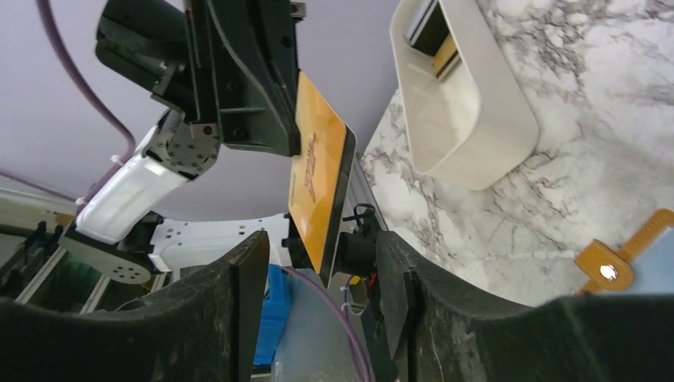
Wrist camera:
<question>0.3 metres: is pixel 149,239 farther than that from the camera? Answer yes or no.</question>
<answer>yes</answer>
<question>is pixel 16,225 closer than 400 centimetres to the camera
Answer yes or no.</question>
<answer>yes</answer>
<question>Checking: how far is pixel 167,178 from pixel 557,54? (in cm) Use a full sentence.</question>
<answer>Going straight from pixel 167,178 to pixel 557,54 covers 41.6 centimetres.</answer>
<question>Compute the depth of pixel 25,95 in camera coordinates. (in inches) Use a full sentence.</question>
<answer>The estimated depth of pixel 25,95 from the camera is 22.0 inches.</answer>
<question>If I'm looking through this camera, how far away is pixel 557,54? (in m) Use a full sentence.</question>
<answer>In camera coordinates, pixel 557,54 has a depth of 0.331 metres.</answer>
